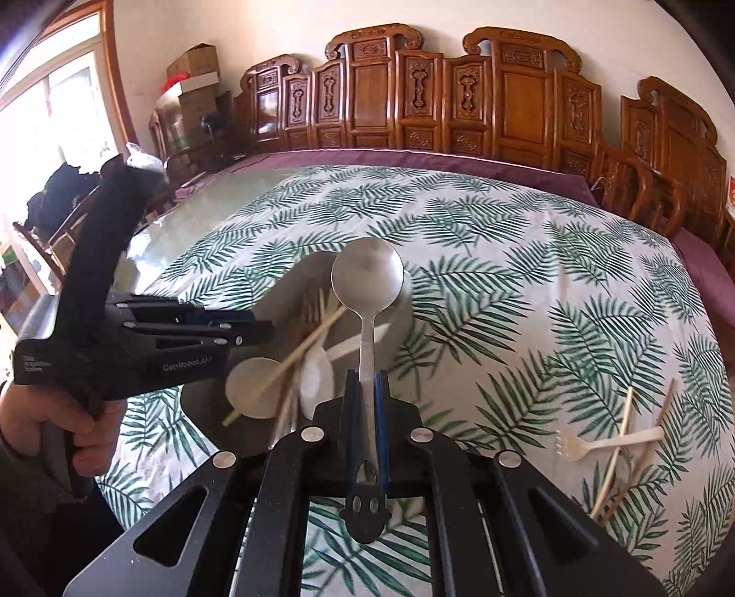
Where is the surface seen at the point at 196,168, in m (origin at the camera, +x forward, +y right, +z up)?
(1.388, -1.071, 0.896)

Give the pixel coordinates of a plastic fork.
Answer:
(606, 443)

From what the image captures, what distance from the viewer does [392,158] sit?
3.373 ft

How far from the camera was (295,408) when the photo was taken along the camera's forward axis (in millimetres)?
208

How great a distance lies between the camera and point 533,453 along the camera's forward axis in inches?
6.74

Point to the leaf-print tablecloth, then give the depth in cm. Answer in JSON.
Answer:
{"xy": [528, 299], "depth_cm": 28.3}

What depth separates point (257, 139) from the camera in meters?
1.50

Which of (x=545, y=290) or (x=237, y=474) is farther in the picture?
(x=545, y=290)

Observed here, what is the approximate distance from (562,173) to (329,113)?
3.789 feet

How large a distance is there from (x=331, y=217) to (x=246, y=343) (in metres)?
0.33

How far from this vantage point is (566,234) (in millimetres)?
366

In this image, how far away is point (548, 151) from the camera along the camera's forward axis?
841 mm

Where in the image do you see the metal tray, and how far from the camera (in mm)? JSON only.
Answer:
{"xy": [201, 404], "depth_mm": 191}

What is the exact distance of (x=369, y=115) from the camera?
113.1 cm

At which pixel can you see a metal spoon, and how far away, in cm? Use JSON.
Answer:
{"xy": [367, 294], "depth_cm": 15.5}

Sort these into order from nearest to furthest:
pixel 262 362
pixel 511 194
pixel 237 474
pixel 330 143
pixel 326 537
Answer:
pixel 237 474 → pixel 326 537 → pixel 262 362 → pixel 511 194 → pixel 330 143

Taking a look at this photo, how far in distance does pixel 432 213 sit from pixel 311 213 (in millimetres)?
212

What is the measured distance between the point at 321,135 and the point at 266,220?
44.09 inches

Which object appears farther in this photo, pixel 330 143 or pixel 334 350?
pixel 330 143

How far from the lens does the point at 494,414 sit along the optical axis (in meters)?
0.20

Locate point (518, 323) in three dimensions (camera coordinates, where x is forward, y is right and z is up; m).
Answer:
(0.260, 0.157, -0.014)
